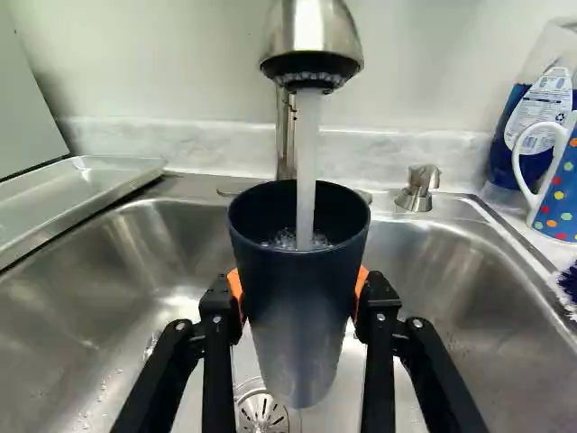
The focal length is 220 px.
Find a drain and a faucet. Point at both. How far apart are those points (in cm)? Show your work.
Drain: at (263, 414), depth ≈ 29.9 cm
Faucet: at (416, 198), depth ≈ 31.7 cm
Gap in the image plane ≈ 37.5 cm
Depth gap = 31.7 - 29.9 = 1.8 cm
Total distance = √(gap in the image plane² + depth gap²) = √(37.5² + 1.8²) = 37.5 cm
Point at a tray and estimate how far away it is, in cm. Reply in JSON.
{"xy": [49, 198], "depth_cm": 34.9}
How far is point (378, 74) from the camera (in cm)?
34.1
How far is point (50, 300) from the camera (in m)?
0.252
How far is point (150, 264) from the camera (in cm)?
37.8
